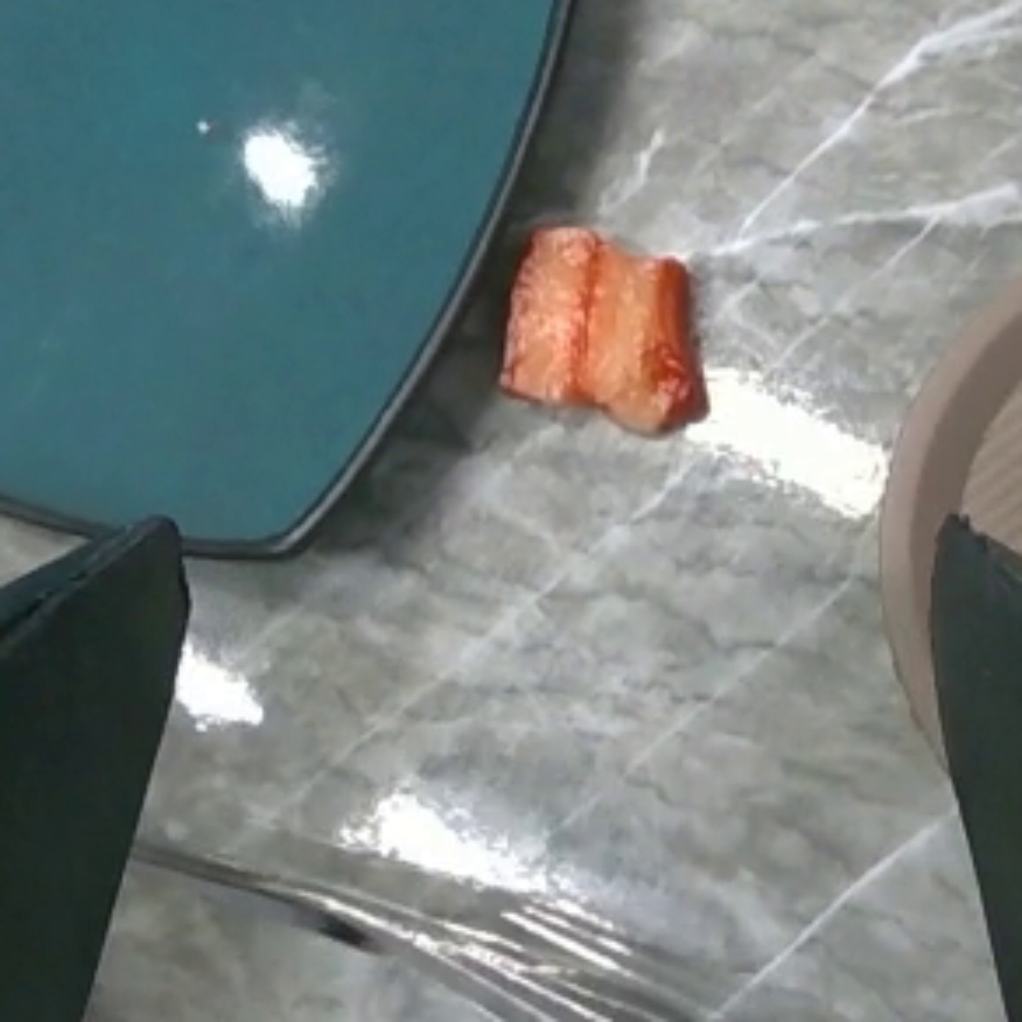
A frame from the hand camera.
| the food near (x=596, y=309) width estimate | 3.5 cm |
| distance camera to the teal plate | 29.0 cm |
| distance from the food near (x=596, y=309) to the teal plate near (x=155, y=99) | 11.1 cm |
